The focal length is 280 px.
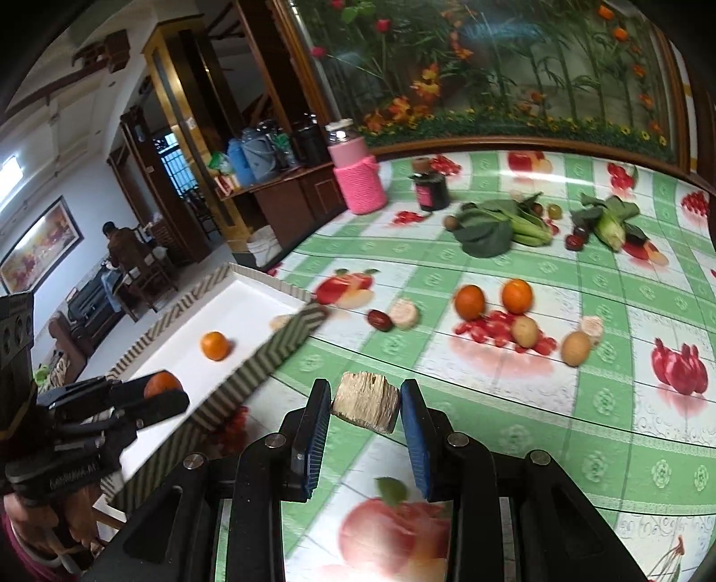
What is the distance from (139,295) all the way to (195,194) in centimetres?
193.9

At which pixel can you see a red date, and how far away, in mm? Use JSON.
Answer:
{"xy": [379, 319], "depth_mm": 261}

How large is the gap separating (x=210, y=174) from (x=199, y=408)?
215.8 cm

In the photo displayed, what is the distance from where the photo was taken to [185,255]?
320.8 centimetres

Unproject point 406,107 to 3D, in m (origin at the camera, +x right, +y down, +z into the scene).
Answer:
(0.211, -0.962, 0.979)

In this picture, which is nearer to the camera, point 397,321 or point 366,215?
point 397,321

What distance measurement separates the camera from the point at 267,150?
1317mm

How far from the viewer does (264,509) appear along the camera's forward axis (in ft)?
0.166

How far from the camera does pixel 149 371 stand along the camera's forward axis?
31.6 centimetres

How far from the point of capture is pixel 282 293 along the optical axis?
13.10 inches

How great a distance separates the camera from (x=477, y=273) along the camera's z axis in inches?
11.25

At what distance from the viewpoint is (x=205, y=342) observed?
11.23 inches

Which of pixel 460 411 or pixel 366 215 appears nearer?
pixel 460 411

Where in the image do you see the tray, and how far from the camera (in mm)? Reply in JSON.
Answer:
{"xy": [251, 308], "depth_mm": 356}

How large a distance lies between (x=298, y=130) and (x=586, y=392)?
1.578 m

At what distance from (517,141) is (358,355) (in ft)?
3.685

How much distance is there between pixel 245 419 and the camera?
23.4 cm

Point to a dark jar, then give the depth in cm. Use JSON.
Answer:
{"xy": [432, 190], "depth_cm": 40.9}

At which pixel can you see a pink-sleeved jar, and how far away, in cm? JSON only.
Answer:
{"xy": [358, 179], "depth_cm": 45.3}

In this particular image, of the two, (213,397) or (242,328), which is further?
(242,328)

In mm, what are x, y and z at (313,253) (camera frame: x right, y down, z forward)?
(-78, -107, 445)

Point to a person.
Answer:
(121, 254)
